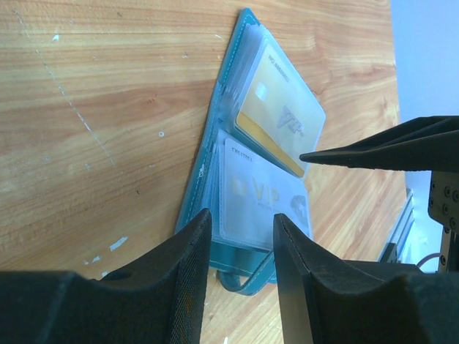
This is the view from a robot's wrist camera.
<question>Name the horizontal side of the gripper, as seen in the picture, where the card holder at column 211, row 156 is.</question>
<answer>Left.</answer>
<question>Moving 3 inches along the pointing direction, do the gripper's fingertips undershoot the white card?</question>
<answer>No.</answer>
